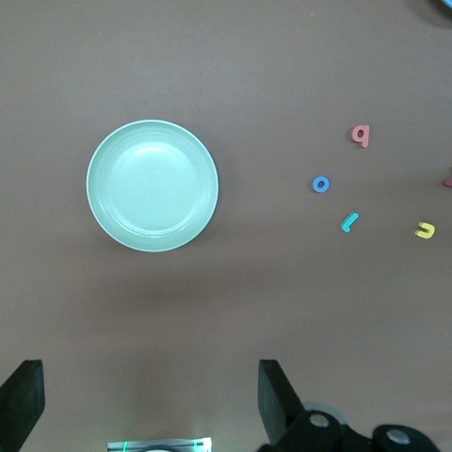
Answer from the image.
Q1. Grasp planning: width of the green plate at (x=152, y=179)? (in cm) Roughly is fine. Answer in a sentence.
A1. The width across the green plate at (x=152, y=179) works out to 20 centimetres.

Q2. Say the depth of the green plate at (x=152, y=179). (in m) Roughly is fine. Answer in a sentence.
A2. Along the camera's viewing axis, the green plate at (x=152, y=179) is 0.56 metres out.

